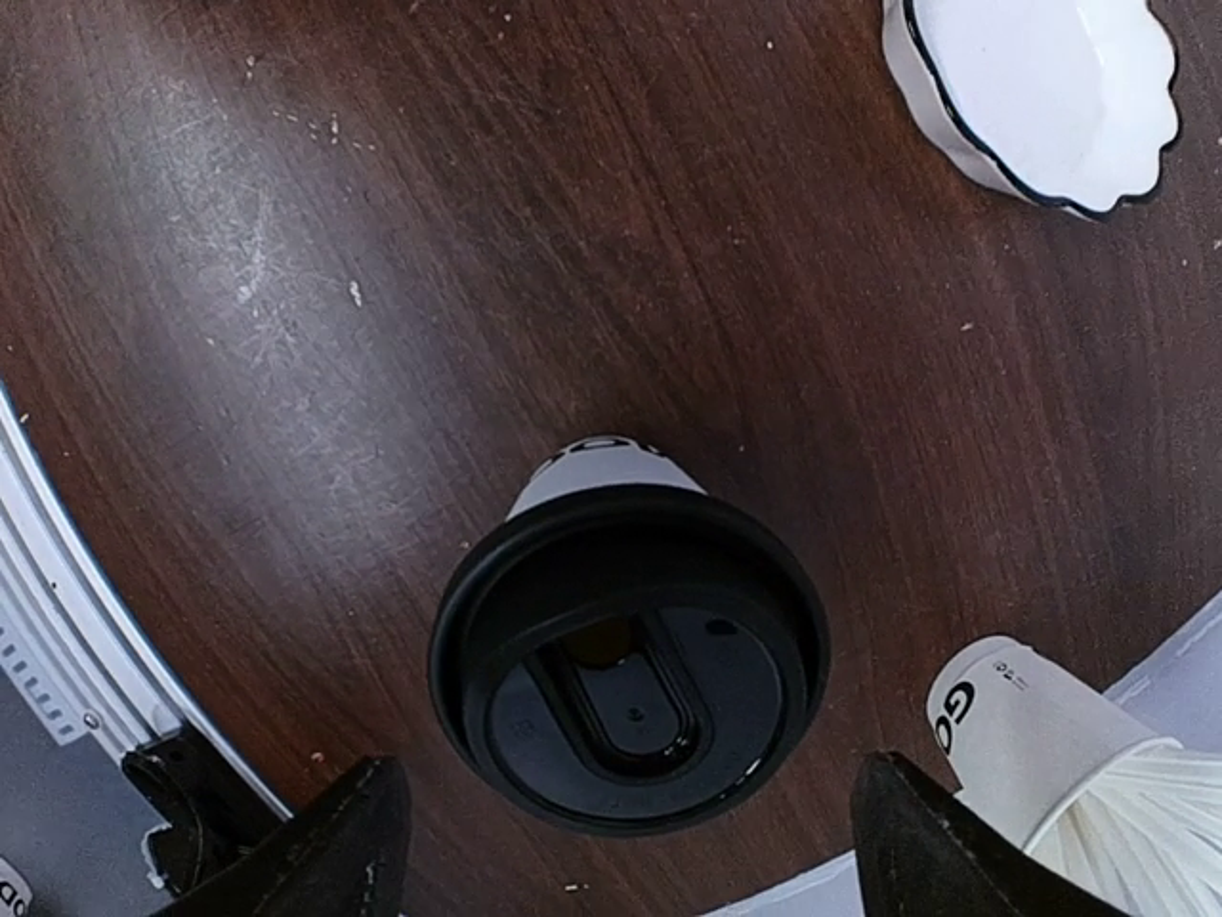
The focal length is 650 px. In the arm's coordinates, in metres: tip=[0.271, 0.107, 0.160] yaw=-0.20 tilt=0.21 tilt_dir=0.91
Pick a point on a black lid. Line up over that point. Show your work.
Black lid: pixel (631, 654)
Spot straight below the gripper: (615, 695)
Offset right in the picture ≈ 0.003 m
Offset up in the picture ≈ 0.010 m
Picture right, in the arm's axes = (cos(yaw), sin(yaw)) = (cos(-0.20), sin(-0.20)) = (0.980, -0.199)
Picture up, in the arm's axes = (-sin(yaw), cos(yaw)) = (0.199, 0.980)
Move = offset right × picture right + offset up × picture up = 0.003 × (0.980, -0.199) + 0.010 × (0.199, 0.980) = (0.005, 0.009) m
Target = tip + move = (0.271, 0.107) + (0.005, 0.009) = (0.276, 0.116) m
Distance to move = √(0.005² + 0.009²) = 0.010 m
Lined up to begin with (within 0.02 m)? 0.010 < 0.02, so yes
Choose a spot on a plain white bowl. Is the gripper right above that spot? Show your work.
Plain white bowl: pixel (1041, 96)
Spot straight below the gripper: (615, 695)
Offset right in the picture ≈ 0.185 m
Offset up in the picture ≈ 0.169 m
Picture right, in the arm's axes = (cos(yaw), sin(yaw)) = (cos(-0.20), sin(-0.20)) = (0.980, -0.199)
Picture up, in the arm's axes = (-sin(yaw), cos(yaw)) = (0.199, 0.980)
Move = offset right × picture right + offset up × picture up = 0.185 × (0.980, -0.199) + 0.169 × (0.199, 0.980) = (0.215, 0.129) m
Target = tip + move = (0.271, 0.107) + (0.215, 0.129) = (0.486, 0.236) m
Distance to move = √(0.215² + 0.129²) = 0.251 m
Lined up (within 0.02 m)? 0.251 ≥ 0.02, so no
